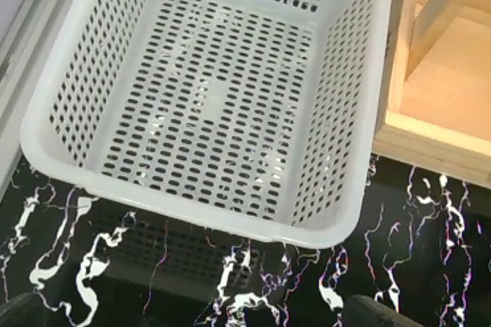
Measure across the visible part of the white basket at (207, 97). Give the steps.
True size ≈ 27.0 cm
Edges: (59, 38), (378, 93)
Size in the image = √((378 - 59)² + (93 - 38)²) = 324 px
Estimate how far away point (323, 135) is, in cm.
48.3
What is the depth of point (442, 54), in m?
0.59
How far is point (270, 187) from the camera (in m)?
0.51
